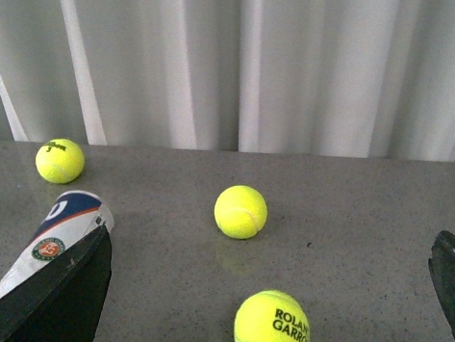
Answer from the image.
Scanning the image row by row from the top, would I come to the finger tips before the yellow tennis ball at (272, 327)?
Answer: Yes.
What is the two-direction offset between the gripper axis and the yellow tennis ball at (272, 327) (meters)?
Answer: It's 0.025 meters right and 0.216 meters down in the gripper's frame.
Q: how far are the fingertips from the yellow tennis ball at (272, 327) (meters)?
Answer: 0.252 meters in a straight line.
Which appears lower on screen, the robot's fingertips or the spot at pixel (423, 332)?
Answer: In the camera image, the spot at pixel (423, 332) appears lower than the robot's fingertips.
